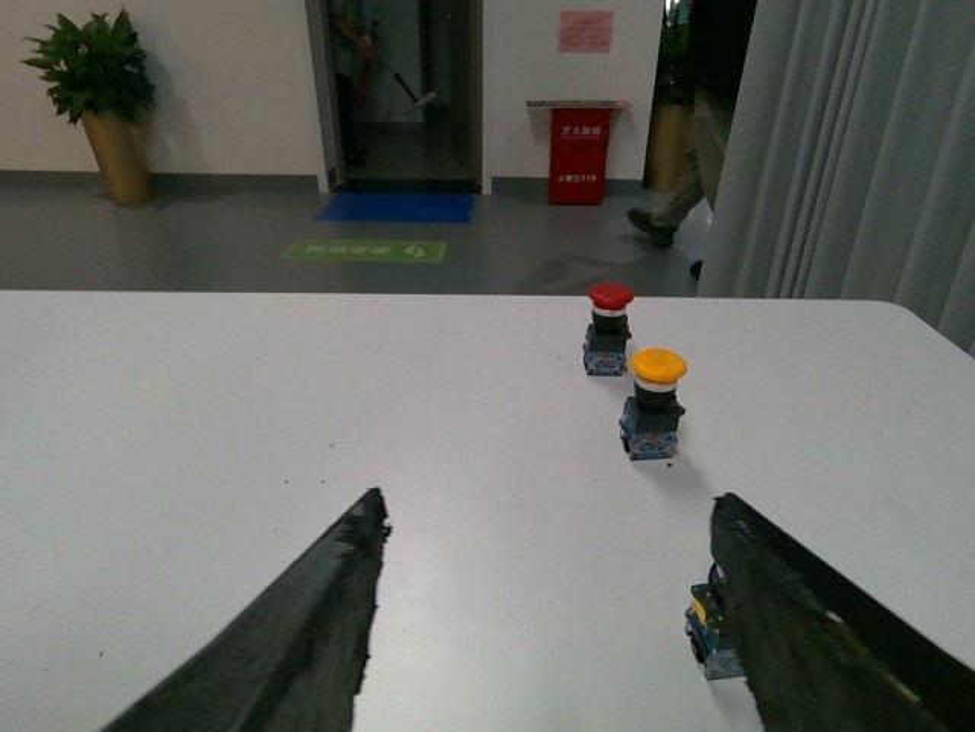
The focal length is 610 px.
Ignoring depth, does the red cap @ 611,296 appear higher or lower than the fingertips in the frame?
Higher.
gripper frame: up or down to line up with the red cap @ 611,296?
Down.
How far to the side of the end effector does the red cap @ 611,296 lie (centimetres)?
Right by 9.3 cm.
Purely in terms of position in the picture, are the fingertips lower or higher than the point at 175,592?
Higher.
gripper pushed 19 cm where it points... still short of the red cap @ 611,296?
Yep.
